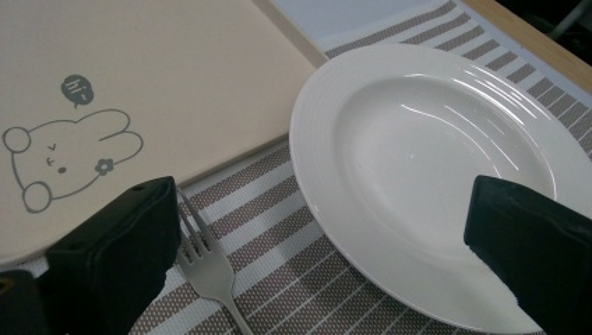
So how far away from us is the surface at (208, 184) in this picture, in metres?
0.200 metres

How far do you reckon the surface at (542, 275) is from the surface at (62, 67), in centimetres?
30.2 centimetres

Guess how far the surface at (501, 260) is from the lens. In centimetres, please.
7.7 centimetres

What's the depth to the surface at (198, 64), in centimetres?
25.2 centimetres

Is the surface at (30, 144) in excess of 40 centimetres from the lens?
No

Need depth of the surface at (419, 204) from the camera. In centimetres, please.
20.8 centimetres

